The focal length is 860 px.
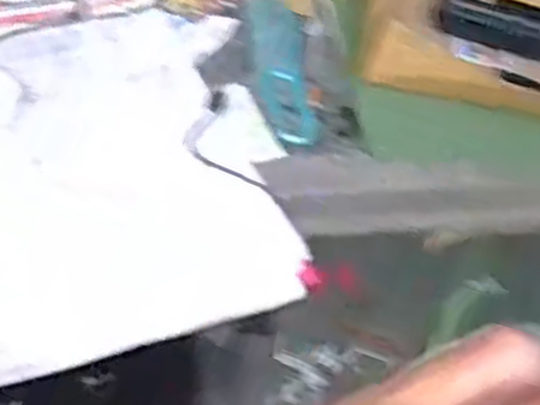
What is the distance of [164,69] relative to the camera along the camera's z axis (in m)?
0.641

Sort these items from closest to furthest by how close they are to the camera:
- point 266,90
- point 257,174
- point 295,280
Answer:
point 295,280 < point 257,174 < point 266,90

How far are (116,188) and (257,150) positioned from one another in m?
0.103

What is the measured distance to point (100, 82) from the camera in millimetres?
615

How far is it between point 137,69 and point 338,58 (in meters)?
0.164

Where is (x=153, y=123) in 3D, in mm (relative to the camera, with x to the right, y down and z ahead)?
(-82, -56, 595)

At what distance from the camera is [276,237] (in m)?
0.538

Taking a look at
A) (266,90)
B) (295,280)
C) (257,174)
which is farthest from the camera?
(266,90)

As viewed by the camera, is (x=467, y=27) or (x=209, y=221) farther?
(x=467, y=27)

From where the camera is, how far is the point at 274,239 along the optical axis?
21.14 inches

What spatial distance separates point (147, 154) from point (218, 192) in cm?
5.8

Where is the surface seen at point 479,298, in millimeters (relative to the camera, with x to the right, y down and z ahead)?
(167, 76, 694)

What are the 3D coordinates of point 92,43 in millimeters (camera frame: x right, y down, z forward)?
(-137, -122, 650)

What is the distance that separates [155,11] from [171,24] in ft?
0.067

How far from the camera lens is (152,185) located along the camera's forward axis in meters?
0.564

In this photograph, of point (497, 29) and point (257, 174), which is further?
point (497, 29)

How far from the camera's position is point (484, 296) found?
2.269 feet

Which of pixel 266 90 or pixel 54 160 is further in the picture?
pixel 266 90

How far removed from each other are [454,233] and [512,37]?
0.567 feet

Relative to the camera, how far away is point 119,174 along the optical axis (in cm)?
56.6

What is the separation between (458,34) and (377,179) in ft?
0.618

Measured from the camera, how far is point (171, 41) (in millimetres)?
666

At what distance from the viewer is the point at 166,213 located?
1.808ft
